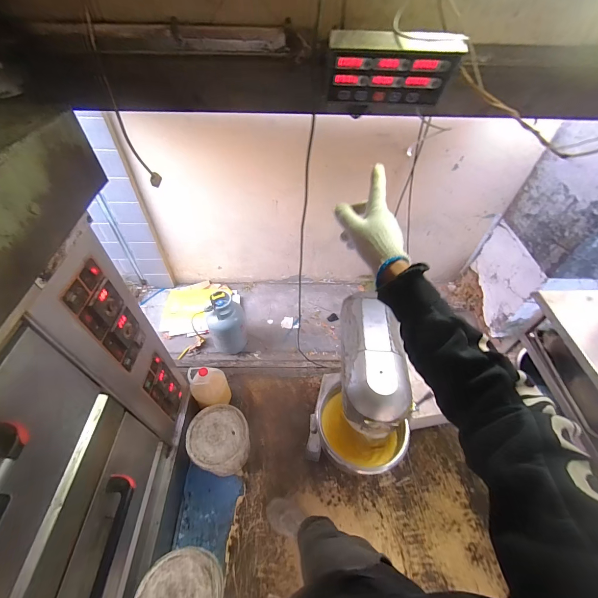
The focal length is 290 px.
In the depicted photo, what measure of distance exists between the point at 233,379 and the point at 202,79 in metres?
1.320

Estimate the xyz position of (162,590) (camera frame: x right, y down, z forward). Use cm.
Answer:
(-41.5, 88.2, 88.6)

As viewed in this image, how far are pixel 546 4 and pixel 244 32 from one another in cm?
53.9

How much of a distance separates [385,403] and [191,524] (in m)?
0.971

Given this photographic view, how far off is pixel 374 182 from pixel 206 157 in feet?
6.856

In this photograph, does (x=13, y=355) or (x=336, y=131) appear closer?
(x=13, y=355)

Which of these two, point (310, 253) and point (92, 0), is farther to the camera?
point (310, 253)

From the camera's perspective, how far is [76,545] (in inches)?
27.37

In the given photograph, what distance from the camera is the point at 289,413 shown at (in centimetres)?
149.6

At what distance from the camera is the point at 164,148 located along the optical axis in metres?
2.045

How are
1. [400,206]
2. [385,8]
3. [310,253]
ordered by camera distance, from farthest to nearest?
[310,253], [400,206], [385,8]

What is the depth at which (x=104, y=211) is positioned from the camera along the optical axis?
2.253m

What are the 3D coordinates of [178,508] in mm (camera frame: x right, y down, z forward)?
(-503, 874, 1221)

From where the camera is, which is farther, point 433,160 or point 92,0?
point 433,160

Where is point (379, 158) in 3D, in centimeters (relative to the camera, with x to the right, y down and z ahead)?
(58.0, -101.5, 211.3)

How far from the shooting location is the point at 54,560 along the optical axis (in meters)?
0.631

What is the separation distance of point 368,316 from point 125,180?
81.14 inches

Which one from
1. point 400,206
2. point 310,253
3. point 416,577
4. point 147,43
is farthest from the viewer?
point 310,253

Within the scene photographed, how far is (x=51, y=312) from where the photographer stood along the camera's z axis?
2.019 feet

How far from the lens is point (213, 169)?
2.256 m

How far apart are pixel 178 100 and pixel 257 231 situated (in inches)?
82.30

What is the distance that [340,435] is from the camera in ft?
3.908

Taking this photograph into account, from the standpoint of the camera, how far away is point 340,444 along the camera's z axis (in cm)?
117.7
